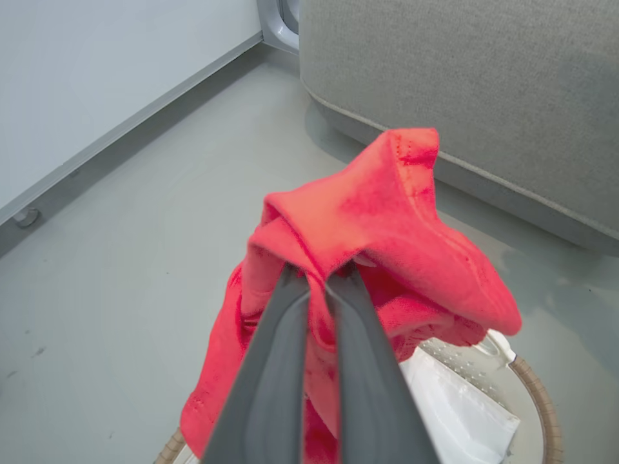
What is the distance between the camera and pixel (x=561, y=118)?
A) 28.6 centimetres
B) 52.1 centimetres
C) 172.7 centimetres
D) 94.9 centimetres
A) 28.6 centimetres
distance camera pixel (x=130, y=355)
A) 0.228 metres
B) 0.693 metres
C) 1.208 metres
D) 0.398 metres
D) 0.398 metres
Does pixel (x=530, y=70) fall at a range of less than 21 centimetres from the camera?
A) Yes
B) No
B) No
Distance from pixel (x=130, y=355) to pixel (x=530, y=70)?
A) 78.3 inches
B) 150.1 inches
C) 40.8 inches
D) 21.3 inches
D) 21.3 inches
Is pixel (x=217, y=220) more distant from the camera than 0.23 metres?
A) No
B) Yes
B) Yes
